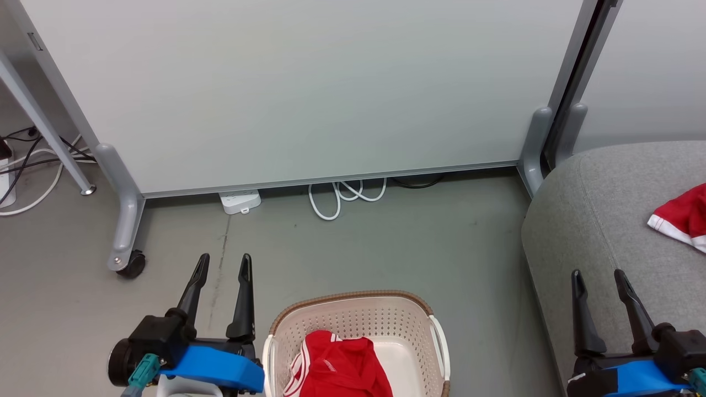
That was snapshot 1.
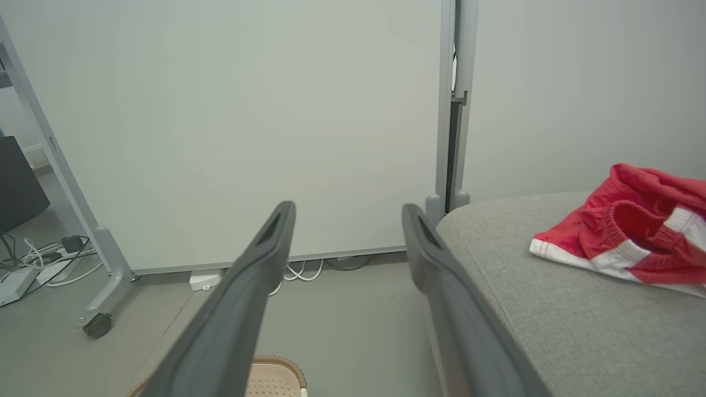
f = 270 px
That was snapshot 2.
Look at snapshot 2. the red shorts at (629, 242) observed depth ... 238 millimetres
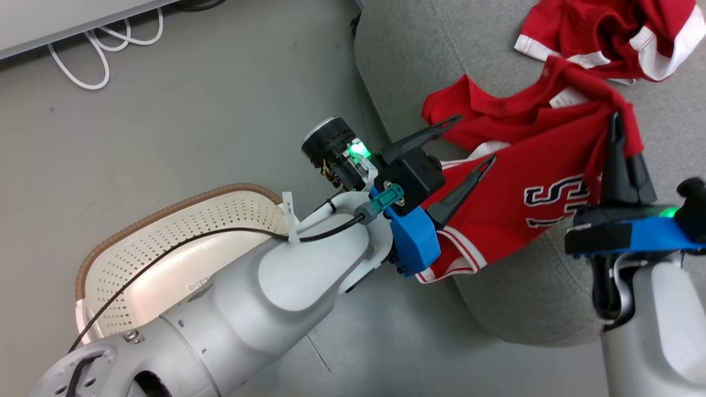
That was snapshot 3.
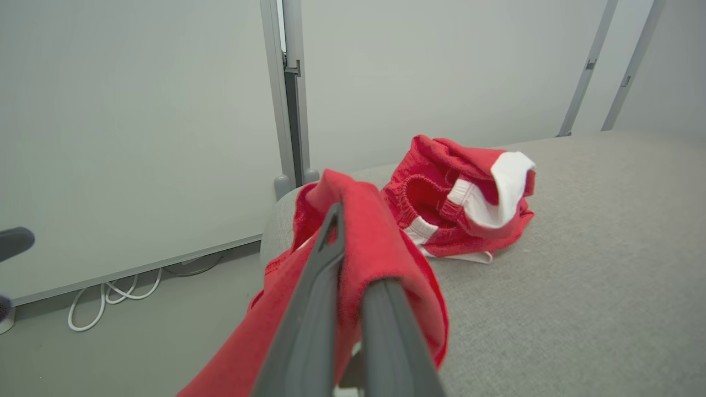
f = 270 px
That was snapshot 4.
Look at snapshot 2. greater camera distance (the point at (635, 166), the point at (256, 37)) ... the point at (635, 166)
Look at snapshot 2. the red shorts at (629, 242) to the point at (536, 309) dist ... 105 millimetres
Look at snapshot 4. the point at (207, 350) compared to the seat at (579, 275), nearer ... the seat at (579, 275)
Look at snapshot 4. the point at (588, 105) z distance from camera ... 1051 millimetres
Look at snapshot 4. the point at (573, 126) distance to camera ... 1121 millimetres
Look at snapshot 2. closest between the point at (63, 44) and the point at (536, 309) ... the point at (536, 309)
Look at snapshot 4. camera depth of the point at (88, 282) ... 593 millimetres
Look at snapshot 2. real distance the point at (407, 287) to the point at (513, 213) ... 439 millimetres
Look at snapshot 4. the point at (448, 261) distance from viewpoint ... 253 millimetres
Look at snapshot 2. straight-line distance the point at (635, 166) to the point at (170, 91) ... 1206 millimetres
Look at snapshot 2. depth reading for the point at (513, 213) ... 403 millimetres
